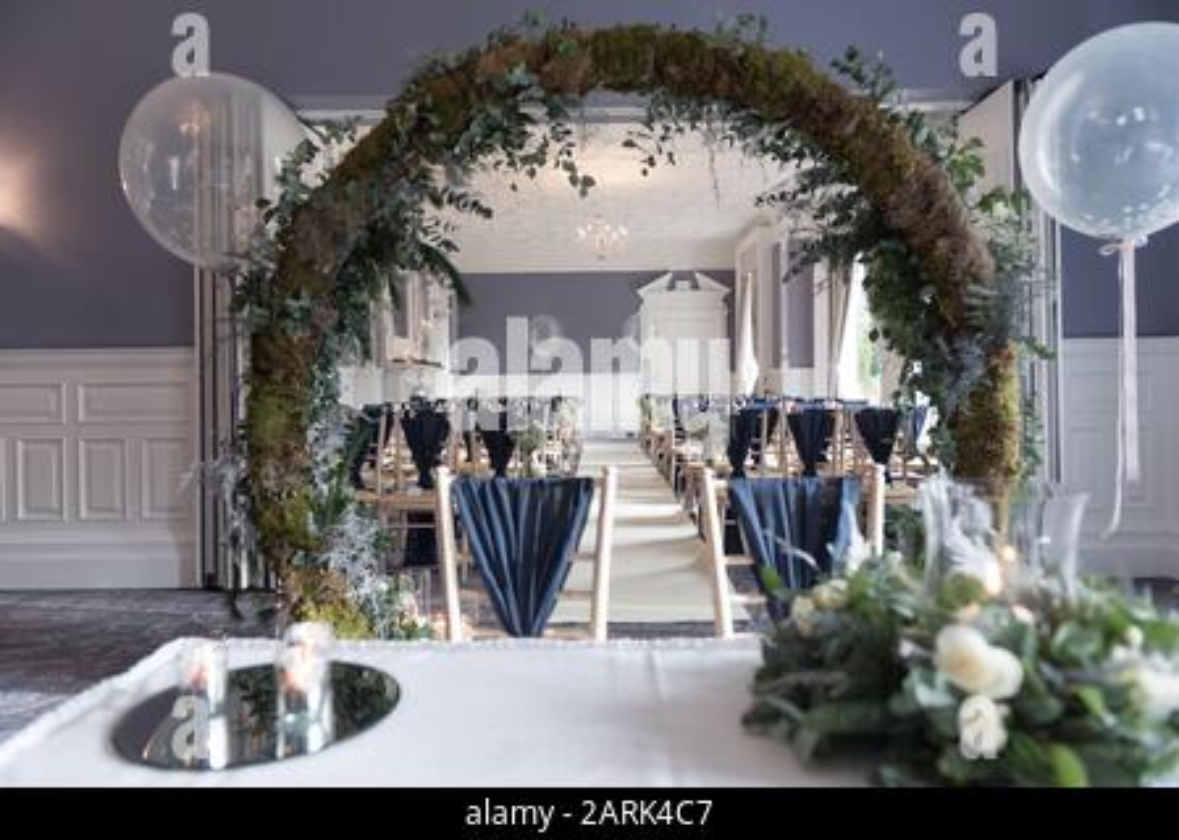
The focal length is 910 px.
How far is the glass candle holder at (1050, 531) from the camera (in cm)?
118.6
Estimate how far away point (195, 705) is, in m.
1.176
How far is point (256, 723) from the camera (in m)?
1.166
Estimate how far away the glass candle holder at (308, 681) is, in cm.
120.4
